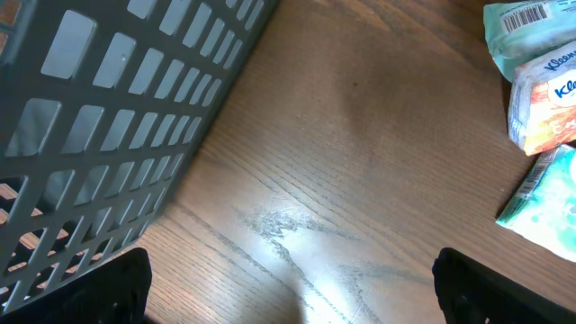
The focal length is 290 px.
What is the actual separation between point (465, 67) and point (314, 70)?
0.432 ft

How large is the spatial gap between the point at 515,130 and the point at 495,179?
44 mm

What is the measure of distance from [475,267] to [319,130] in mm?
213

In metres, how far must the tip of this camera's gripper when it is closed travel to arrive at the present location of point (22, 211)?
0.135

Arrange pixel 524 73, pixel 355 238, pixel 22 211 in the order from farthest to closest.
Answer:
pixel 355 238, pixel 524 73, pixel 22 211

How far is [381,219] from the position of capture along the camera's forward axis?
0.271 meters

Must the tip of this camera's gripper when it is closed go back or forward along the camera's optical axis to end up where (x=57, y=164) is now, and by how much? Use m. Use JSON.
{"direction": "forward", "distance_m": 0.046}

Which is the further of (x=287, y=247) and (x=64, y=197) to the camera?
(x=287, y=247)

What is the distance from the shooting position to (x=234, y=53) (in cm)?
24.3

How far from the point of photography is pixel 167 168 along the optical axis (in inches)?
10.06

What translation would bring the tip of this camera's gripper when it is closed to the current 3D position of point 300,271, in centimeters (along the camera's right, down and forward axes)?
(1.1, 7.4, 19.5)

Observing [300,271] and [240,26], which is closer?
[240,26]

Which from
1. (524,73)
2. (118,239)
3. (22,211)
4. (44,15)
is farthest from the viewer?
(118,239)

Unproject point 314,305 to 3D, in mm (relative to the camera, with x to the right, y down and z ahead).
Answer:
(25, 142, 288)

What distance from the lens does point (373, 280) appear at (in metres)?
0.275

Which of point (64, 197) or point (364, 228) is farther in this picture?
point (364, 228)

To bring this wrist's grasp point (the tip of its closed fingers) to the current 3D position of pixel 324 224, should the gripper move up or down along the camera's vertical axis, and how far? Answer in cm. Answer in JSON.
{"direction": "down", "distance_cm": 2.6}

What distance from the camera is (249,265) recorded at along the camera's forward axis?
0.989 feet

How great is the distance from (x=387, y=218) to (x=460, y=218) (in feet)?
0.203

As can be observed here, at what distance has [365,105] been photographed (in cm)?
27.0

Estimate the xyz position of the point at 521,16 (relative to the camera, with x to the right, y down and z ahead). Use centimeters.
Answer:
(17.1, -10.8, 21.3)

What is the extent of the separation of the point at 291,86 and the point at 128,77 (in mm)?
162

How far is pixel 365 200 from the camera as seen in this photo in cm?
27.4

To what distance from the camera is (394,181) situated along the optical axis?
0.267 metres

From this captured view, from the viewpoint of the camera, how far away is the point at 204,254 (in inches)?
12.30

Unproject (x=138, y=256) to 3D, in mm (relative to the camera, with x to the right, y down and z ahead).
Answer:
(-46, 29, 89)
